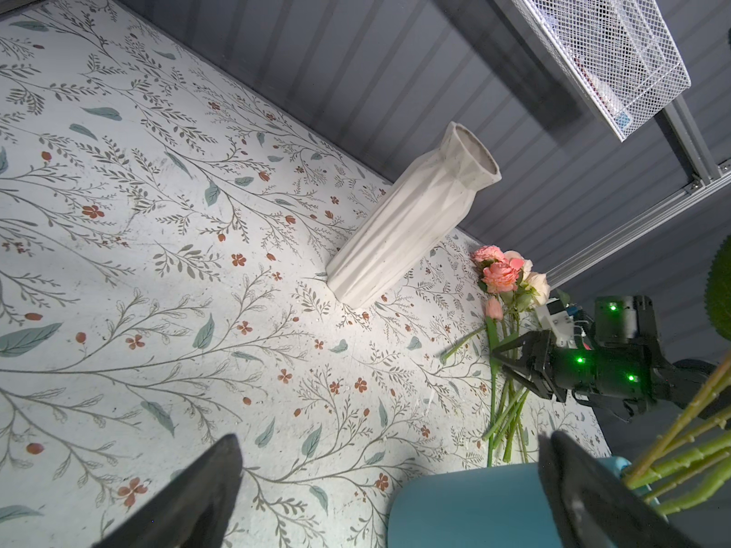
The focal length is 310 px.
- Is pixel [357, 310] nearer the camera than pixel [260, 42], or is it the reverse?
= pixel [357, 310]
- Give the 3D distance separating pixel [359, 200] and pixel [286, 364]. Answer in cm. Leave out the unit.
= 33.3
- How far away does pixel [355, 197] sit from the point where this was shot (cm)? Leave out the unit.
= 57.3
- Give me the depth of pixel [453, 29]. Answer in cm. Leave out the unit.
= 50.8
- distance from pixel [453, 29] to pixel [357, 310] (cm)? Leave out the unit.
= 46.7
